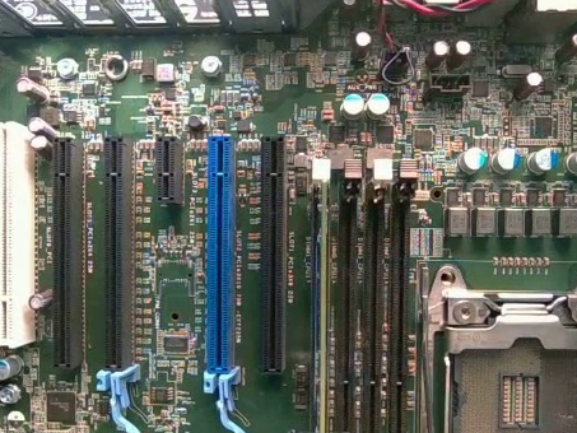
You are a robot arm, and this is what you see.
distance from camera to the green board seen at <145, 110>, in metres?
That's 0.205 m.
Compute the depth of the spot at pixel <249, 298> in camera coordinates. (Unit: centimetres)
That's 19.8 cm.
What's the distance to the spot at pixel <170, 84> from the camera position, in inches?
Maybe 8.1 in.
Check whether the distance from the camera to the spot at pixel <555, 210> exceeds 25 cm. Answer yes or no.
no
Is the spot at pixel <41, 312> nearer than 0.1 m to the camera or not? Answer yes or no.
no
